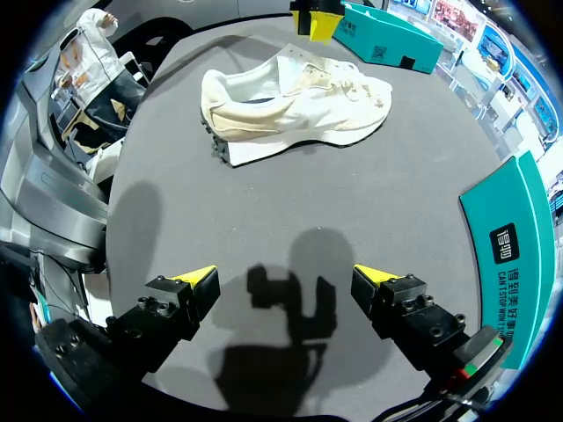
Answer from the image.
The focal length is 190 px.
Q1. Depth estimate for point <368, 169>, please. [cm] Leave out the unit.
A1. 23.8

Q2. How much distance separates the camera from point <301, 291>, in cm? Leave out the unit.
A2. 18.6

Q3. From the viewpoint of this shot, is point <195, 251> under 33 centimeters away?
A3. Yes

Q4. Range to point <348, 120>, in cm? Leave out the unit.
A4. 22.1

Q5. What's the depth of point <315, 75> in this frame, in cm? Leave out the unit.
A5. 16.4

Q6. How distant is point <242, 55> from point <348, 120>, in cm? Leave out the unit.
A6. 38.3

